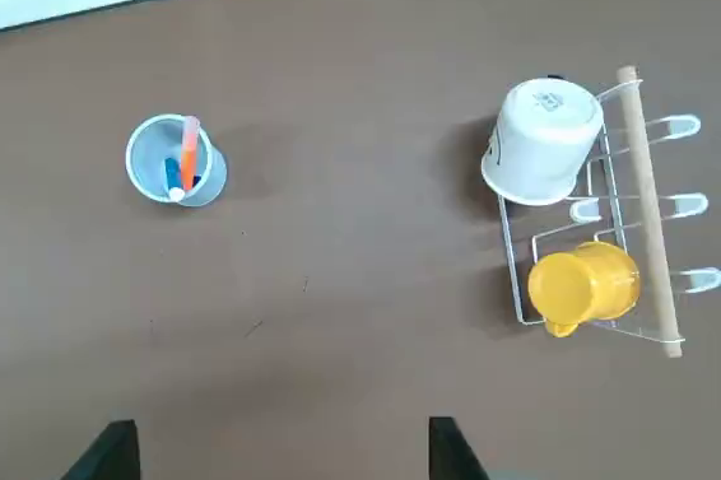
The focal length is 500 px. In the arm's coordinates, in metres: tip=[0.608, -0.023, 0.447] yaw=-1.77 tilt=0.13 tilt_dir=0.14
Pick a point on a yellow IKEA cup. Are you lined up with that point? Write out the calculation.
Yellow IKEA cup: pixel (589, 283)
Where the gripper would land: (325, 295)
Error right in the image ≈ 0.230 m
Error up in the image ≈ 0.024 m
Image right, in the arm's axes = (cos(yaw), sin(yaw)) = (cos(-1.77), sin(-1.77)) = (-0.198, -0.980)
Image up, in the arm's axes = (-sin(yaw), cos(yaw)) = (0.980, -0.198)
Move = error right · image right + error up · image up = 0.230 · (-0.198, -0.980) + 0.024 · (0.980, -0.198) = (-0.022, -0.230) m
Target = tip + move = (0.608, -0.023) + (-0.022, -0.230) = (0.586, -0.253) m
Distance to move = √((-0.022)² + (-0.230)²) = 0.231 m
Lined up (within 0.02 m)? 0.231 ≥ 0.02, so no
